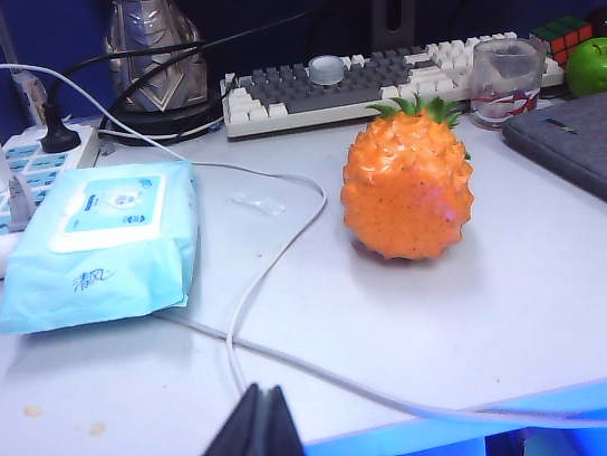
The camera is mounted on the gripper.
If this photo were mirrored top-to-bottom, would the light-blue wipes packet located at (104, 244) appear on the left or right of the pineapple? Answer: Left.
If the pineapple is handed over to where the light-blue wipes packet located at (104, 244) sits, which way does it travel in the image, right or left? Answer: Left.
